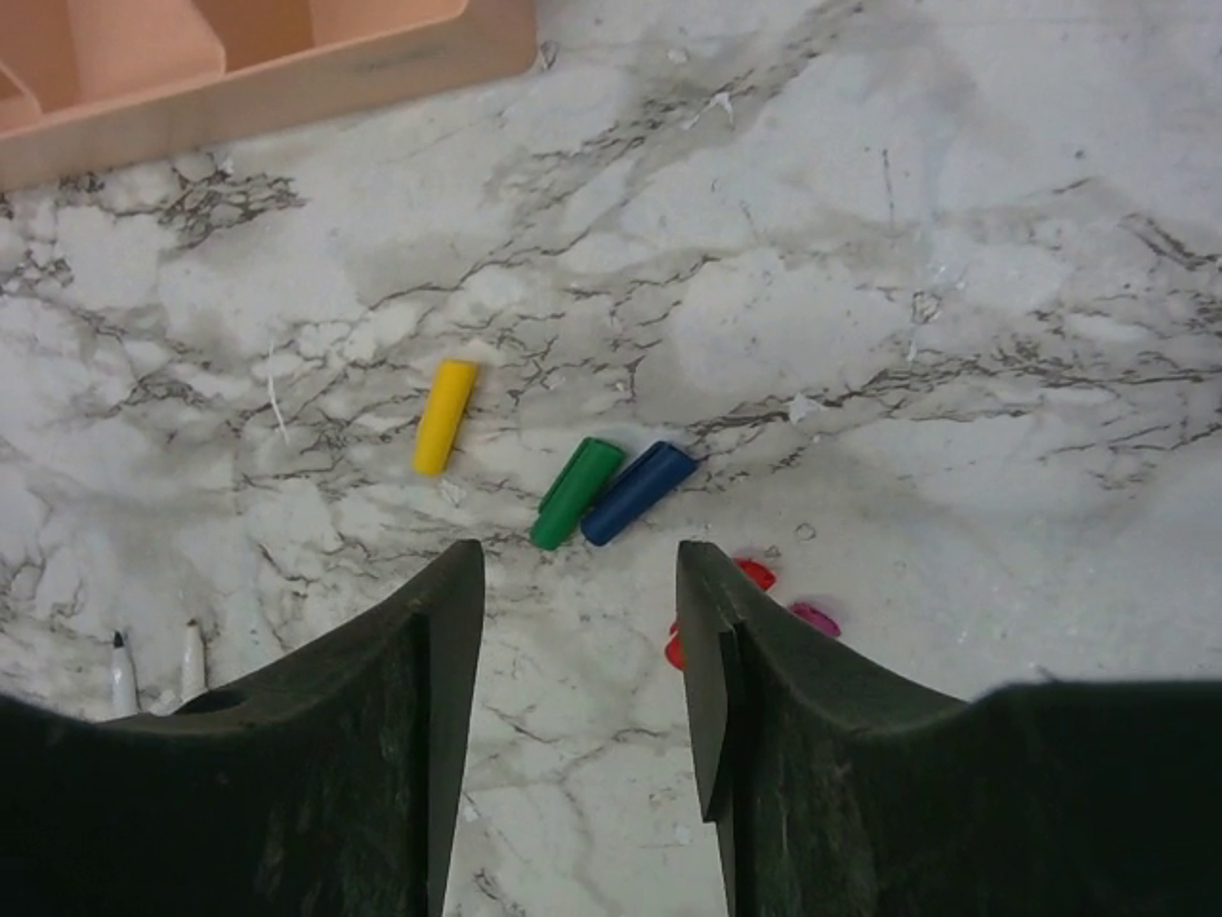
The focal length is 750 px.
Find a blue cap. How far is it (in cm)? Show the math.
Pixel: (663, 467)
Edge pixels: (584, 535), (681, 451)
Span in the image = √((681 - 584)² + (535 - 451)²) = 128 px
Real span ≈ 4.1 cm
Distance = focal length · real span / span in the image = 750 · 4.1 / 128 = 24.0 cm
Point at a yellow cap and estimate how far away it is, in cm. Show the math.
Pixel: (455, 373)
Edge pixels: (423, 472), (461, 362)
Span in the image = √((461 - 423)² + (472 - 362)²) = 116 px
Real span ≈ 4.0 cm
Distance = focal length · real span / span in the image = 750 · 4.0 / 116 = 25.9 cm
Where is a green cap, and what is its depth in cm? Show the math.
Pixel: (596, 459)
Edge pixels: (538, 545), (607, 444)
Span in the image = √((607 - 538)² + (545 - 444)²) = 122 px
Real span ≈ 4.1 cm
Distance = focal length · real span / span in the image = 750 · 4.1 / 122 = 25.2 cm
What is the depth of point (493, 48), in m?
0.214
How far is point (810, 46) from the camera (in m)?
0.205
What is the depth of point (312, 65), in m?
0.216
